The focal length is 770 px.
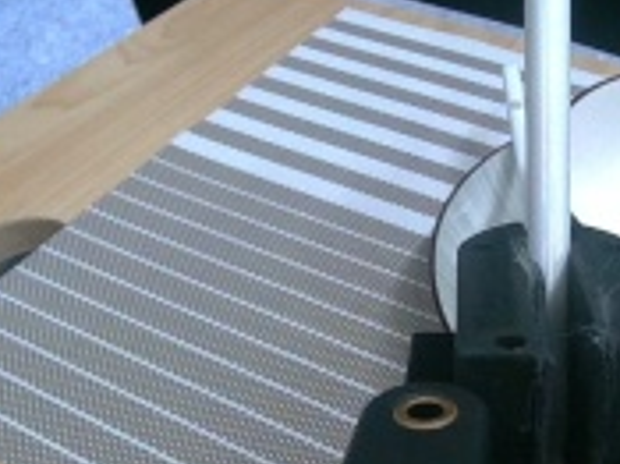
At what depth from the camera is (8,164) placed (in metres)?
0.376

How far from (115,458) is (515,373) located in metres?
0.202

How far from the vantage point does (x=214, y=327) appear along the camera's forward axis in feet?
0.945

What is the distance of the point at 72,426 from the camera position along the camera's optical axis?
0.868 ft

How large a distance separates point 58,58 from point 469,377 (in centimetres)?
175.0

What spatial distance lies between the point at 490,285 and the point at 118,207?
0.895 feet

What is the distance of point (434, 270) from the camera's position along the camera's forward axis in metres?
0.248

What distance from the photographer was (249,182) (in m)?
0.347

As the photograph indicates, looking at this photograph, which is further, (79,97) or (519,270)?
(79,97)

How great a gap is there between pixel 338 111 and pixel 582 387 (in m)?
0.309

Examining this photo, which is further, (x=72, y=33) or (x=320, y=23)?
(x=72, y=33)

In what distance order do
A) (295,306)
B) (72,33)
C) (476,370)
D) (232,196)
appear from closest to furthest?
(476,370) < (295,306) < (232,196) < (72,33)

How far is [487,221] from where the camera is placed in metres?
0.282

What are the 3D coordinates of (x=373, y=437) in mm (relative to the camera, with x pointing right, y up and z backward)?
(6, -18, -68)

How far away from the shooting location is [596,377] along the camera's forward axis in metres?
0.076

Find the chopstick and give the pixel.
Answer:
(543,15)

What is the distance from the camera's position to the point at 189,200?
1.125ft

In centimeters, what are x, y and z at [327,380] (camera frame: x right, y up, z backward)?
(0.7, -5.1, -26.3)
